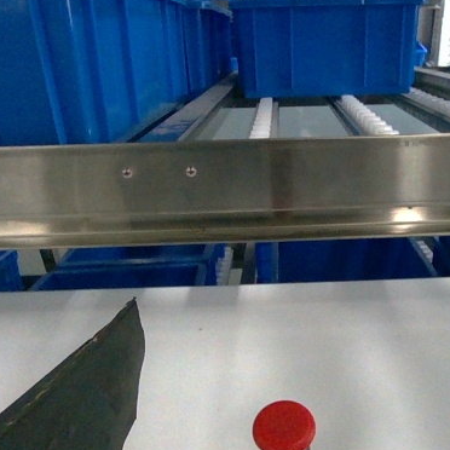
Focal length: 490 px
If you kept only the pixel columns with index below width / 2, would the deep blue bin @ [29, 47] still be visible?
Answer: yes
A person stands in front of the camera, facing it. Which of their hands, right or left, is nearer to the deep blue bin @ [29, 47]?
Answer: right
